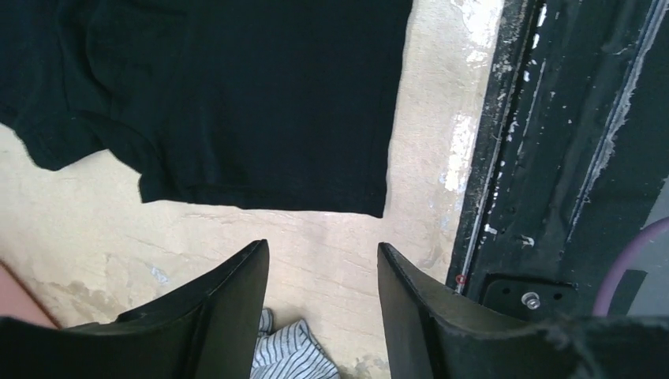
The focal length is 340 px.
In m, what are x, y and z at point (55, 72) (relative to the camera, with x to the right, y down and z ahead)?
(-0.194, -0.081, 0.230)

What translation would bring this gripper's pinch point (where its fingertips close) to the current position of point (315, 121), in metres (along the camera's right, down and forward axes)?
(-0.009, -0.073, 0.089)

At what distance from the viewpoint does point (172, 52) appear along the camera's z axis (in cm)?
22.4

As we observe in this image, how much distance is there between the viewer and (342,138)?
0.791 feet

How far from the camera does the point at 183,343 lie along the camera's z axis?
0.219ft

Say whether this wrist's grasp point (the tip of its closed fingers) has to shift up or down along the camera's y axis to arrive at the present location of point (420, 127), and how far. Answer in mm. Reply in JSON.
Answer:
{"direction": "up", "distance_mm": 68}

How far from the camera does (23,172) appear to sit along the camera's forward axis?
269mm

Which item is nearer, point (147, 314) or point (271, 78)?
point (147, 314)

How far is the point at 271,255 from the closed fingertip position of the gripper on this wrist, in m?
0.15

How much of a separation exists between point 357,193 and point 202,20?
155mm

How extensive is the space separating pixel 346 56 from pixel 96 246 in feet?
0.87

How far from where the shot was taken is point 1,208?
28.4cm

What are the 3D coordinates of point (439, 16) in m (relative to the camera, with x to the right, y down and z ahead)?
(0.062, -0.107, 0.209)

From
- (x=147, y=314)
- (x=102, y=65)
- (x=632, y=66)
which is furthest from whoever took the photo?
(x=102, y=65)

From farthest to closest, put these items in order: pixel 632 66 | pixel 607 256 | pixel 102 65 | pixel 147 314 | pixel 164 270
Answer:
pixel 164 270, pixel 607 256, pixel 102 65, pixel 632 66, pixel 147 314

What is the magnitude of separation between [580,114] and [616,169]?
0.05m

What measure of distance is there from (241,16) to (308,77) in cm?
5.6

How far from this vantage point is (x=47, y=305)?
323mm

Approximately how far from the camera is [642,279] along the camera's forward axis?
26.0 centimetres

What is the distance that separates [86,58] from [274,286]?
0.717ft

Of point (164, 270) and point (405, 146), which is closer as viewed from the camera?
point (405, 146)

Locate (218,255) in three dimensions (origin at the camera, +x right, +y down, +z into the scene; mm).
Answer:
(-101, 54, 288)

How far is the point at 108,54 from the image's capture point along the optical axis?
0.737 feet

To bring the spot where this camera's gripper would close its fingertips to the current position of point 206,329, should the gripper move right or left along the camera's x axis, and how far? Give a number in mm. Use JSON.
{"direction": "left", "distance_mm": 23}

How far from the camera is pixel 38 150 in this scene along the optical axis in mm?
241

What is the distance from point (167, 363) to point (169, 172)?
0.22 metres

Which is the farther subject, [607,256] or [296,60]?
[607,256]
